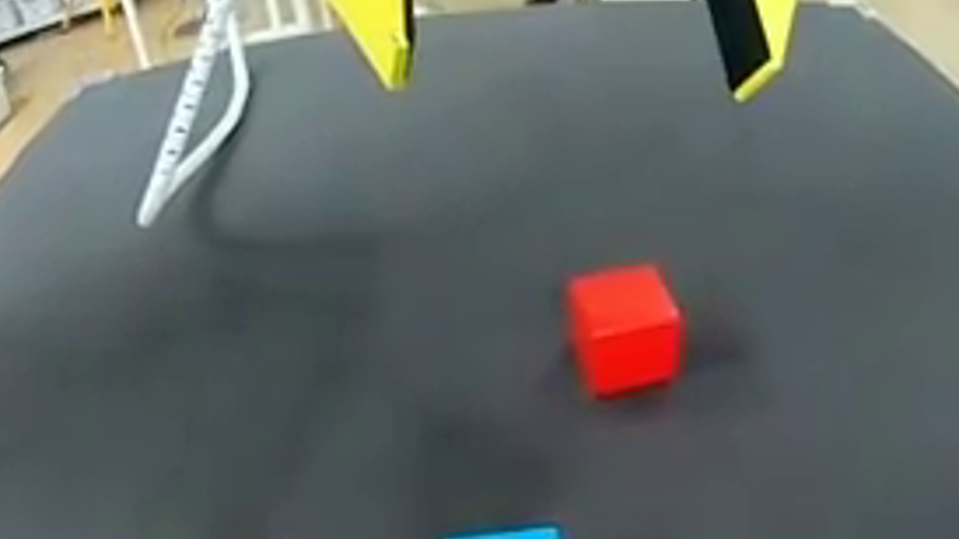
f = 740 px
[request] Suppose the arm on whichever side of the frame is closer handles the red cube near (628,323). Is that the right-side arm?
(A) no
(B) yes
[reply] (B)
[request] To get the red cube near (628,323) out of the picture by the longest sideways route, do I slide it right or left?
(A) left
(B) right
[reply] (A)
